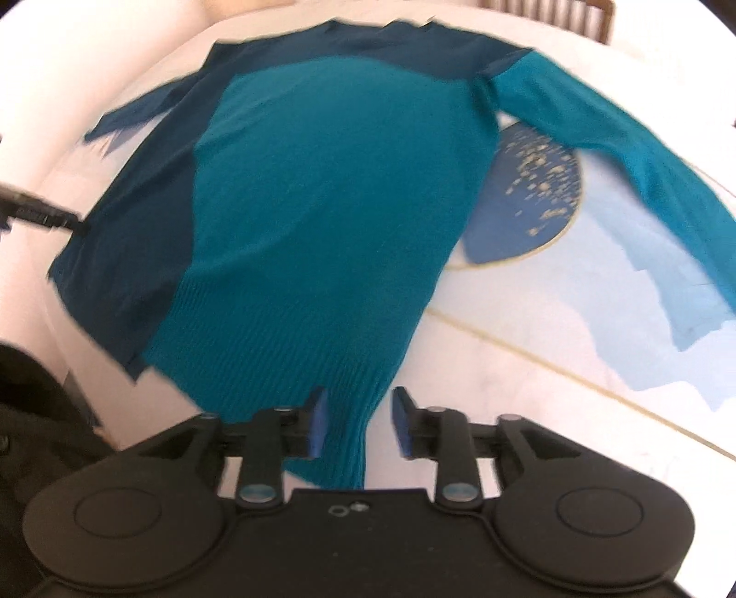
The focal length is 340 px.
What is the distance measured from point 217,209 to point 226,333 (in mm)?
117

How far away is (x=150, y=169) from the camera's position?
316mm

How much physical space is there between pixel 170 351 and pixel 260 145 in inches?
7.97

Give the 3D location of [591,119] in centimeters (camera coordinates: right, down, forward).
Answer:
(21.4, -18.9, 23.2)

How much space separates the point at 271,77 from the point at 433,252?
33.4 cm

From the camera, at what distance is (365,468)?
16.4cm

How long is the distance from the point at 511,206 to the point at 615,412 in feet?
0.511

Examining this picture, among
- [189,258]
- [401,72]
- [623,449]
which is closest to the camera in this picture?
[623,449]

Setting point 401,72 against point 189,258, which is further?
point 401,72

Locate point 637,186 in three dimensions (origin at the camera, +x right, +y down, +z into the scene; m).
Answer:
(0.219, -0.107, 0.196)

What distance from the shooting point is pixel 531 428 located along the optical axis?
8.5 centimetres

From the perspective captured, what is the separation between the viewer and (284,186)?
255mm

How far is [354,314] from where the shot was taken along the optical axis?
20.4 cm

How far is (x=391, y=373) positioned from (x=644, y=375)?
163 mm

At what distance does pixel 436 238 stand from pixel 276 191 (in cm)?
13.4

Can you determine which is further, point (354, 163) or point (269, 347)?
point (354, 163)

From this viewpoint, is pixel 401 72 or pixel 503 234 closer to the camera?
pixel 503 234

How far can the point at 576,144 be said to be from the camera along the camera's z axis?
225mm

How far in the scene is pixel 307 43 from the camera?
372 millimetres

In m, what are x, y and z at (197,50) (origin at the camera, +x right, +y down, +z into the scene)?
(-0.378, -0.598, 0.518)

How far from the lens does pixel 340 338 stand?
0.655ft

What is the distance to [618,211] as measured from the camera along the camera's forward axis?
0.204 metres

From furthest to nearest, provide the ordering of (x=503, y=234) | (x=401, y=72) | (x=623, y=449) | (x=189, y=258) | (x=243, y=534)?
(x=401, y=72) → (x=189, y=258) → (x=503, y=234) → (x=623, y=449) → (x=243, y=534)
